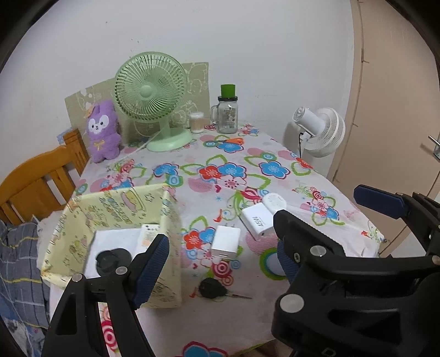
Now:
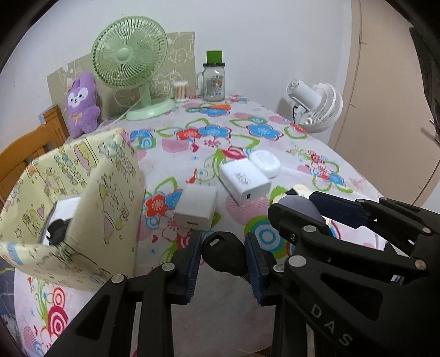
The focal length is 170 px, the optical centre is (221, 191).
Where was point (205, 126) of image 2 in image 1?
[223, 164]
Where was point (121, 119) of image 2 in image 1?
[142, 148]
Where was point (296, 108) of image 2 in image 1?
[301, 134]
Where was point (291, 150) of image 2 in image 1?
[296, 188]
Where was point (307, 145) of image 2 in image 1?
[309, 181]
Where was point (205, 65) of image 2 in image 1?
[219, 99]
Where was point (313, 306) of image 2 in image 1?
on the gripper
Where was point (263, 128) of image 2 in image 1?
[272, 166]
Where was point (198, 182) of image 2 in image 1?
[224, 222]
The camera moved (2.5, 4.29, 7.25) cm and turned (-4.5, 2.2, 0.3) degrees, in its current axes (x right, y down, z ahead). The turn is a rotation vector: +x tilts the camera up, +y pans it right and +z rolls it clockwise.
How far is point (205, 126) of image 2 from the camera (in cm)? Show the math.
In image 1: (223, 164)
Lens distortion: too large to triangulate
Estimated depth: about 36.9 cm
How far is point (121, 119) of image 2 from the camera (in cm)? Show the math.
In image 1: (142, 148)
Lens distortion: too large to triangulate
Estimated depth: about 45.0 cm
